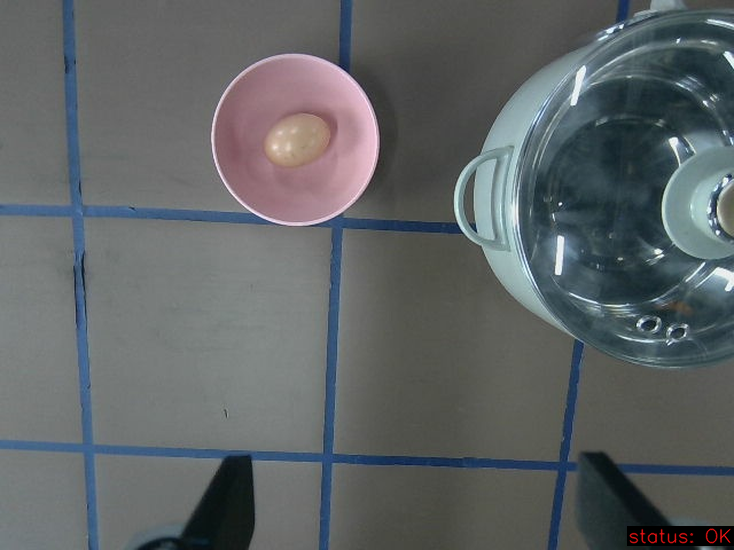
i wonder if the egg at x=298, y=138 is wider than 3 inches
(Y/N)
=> N
